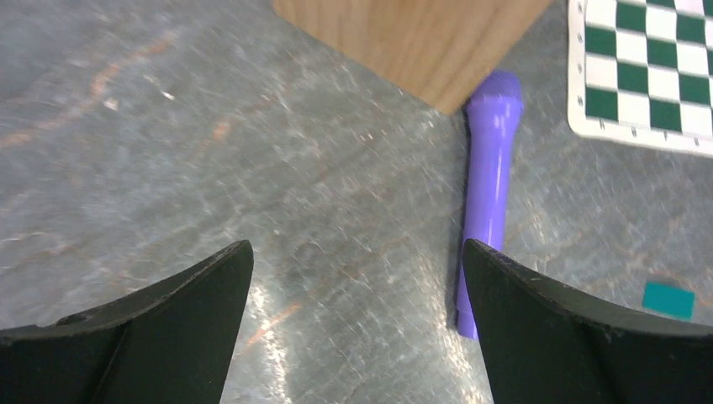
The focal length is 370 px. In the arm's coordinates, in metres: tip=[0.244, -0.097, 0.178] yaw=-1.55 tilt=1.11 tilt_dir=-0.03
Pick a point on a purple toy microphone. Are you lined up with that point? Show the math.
Purple toy microphone: at (493, 108)
Spot straight below the gripper: (338, 268)
Error right in the image ≈ 0.130 m
Error up in the image ≈ 0.134 m
Image right, in the arm's axes = (cos(yaw), sin(yaw)) = (cos(-1.55), sin(-1.55)) = (0.021, -1.000)
Image up, in the arm's axes = (-sin(yaw), cos(yaw)) = (1.000, 0.021)
Move = error right × image right + error up × image up = 0.130 × (0.021, -1.000) + 0.134 × (1.000, 0.021) = (0.137, -0.127) m
Goal = tip + move = (0.244, -0.097) + (0.137, -0.127) = (0.381, -0.224) m
Distance to move = √(0.137² + (-0.127)²) = 0.187 m
Lined up (within 0.02 m)? 0.187 ≥ 0.02, so no
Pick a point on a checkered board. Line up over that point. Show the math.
Checkered board: at (640, 101)
Spot straight below the gripper: (338, 268)
Error right in the image ≈ 0.319 m
Error up in the image ≈ 0.176 m
Image right, in the arm's axes = (cos(yaw), sin(yaw)) = (cos(-1.55), sin(-1.55)) = (0.021, -1.000)
Image up, in the arm's axes = (-sin(yaw), cos(yaw)) = (1.000, 0.021)
Move = error right × image right + error up × image up = 0.319 × (0.021, -1.000) + 0.176 × (1.000, 0.021) = (0.183, -0.315) m
Goal = tip + move = (0.244, -0.097) + (0.183, -0.315) = (0.427, -0.412) m
Distance to move = √(0.183² + (-0.315)²) = 0.364 m
Lined up before the move (within 0.02 m)? 0.364 ≥ 0.02, so no
